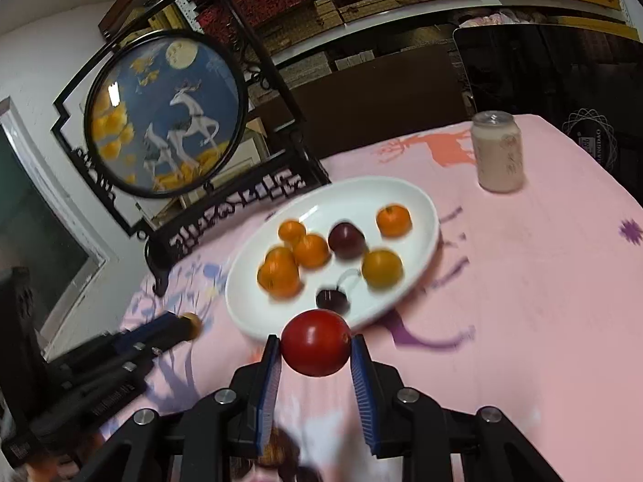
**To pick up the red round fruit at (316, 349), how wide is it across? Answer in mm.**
Around 30 mm across.

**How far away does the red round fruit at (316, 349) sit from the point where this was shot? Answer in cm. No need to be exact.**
It's roughly 12 cm from the lens.

